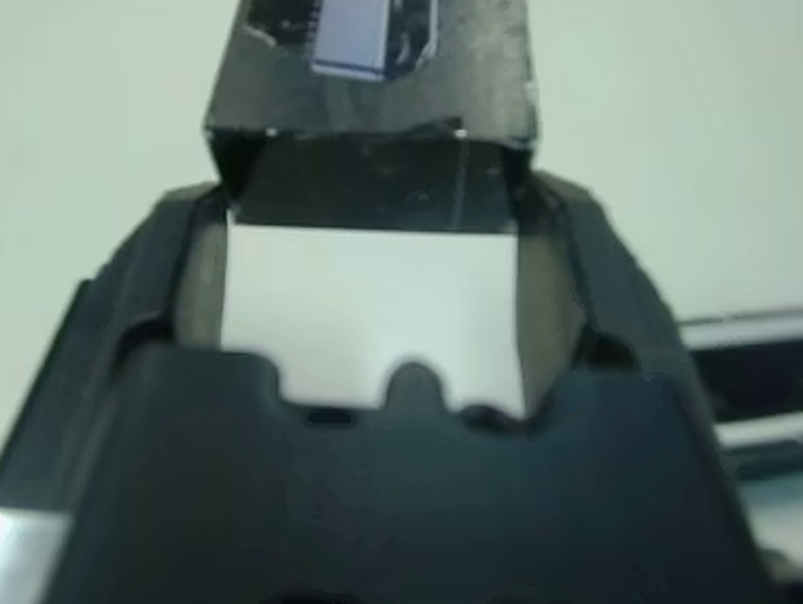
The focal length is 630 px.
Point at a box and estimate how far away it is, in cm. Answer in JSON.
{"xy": [370, 105], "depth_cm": 10.4}
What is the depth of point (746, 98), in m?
0.417
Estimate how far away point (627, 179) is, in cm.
33.8
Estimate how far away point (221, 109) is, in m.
0.104
